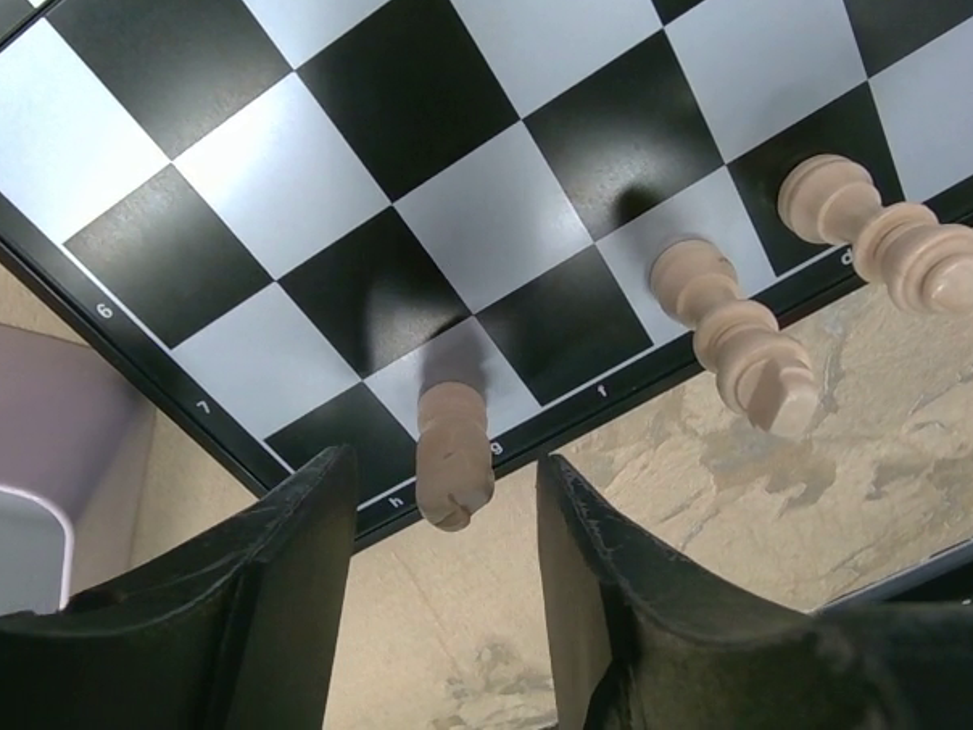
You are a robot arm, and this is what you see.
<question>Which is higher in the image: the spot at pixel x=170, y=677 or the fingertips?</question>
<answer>In the image, the fingertips appear higher than the spot at pixel x=170, y=677.</answer>
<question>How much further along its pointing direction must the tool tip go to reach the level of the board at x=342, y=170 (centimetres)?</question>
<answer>Close to 4.1 centimetres.</answer>
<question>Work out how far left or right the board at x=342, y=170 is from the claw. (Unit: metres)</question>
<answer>Best guess: 0.021 metres to the left.</answer>
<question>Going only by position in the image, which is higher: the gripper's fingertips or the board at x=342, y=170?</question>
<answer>In the image, the board at x=342, y=170 appears higher than the gripper's fingertips.</answer>
